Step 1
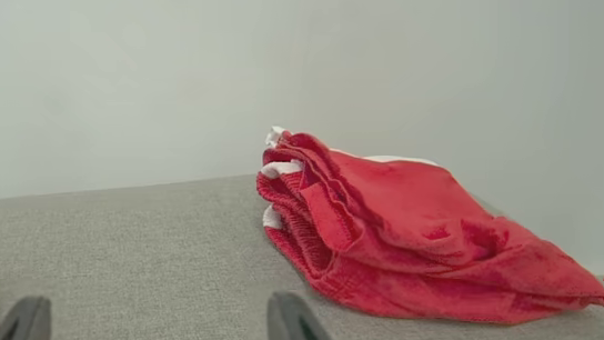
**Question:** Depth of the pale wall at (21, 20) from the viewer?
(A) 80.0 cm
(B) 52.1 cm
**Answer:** B

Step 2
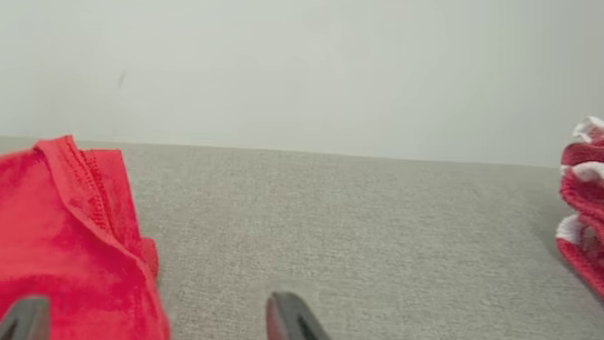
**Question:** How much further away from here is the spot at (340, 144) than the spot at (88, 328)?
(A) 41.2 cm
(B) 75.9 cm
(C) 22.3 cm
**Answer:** A

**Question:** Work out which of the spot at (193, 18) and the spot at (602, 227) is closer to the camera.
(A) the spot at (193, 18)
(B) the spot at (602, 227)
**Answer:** B

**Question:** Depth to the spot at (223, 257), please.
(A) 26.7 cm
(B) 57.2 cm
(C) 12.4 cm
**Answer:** A

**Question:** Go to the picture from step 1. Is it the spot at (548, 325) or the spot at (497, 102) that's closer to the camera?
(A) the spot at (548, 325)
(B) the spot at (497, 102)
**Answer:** A

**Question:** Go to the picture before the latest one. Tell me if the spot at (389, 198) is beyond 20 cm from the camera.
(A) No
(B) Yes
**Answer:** B

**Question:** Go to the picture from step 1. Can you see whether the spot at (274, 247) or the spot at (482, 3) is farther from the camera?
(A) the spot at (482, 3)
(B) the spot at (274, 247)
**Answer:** A

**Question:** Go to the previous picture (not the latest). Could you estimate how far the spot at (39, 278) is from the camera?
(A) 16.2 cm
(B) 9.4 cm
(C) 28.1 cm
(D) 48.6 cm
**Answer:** C

